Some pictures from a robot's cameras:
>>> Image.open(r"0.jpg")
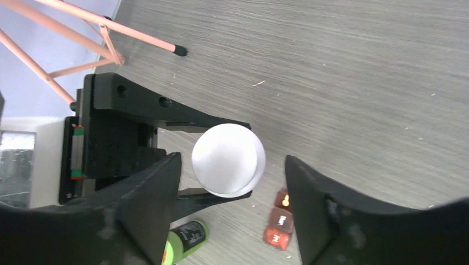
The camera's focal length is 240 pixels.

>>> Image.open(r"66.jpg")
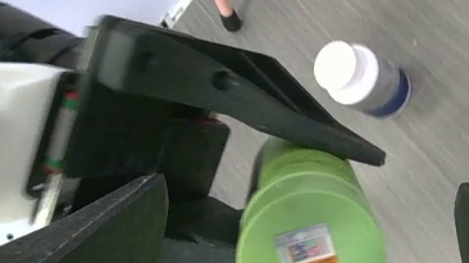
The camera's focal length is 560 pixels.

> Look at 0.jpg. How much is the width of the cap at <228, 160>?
To fit around the cap at <228, 160>, the fingers should spread 4.5 cm.
